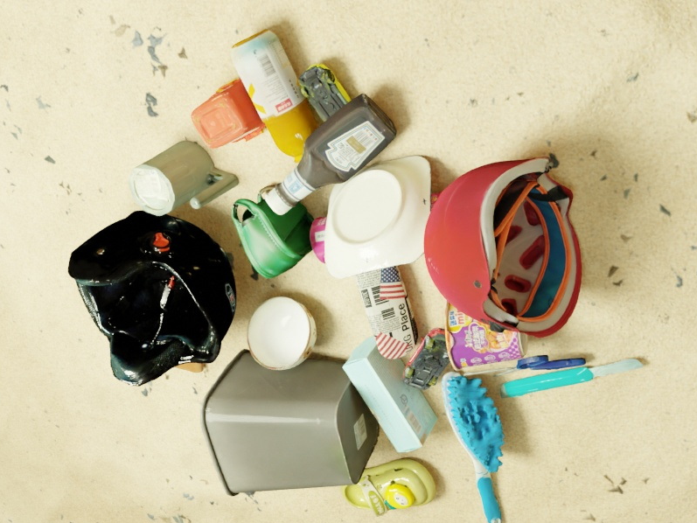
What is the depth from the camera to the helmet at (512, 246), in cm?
99.2
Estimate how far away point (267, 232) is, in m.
1.109
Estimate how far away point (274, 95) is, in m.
1.042
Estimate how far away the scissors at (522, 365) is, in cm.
111.8
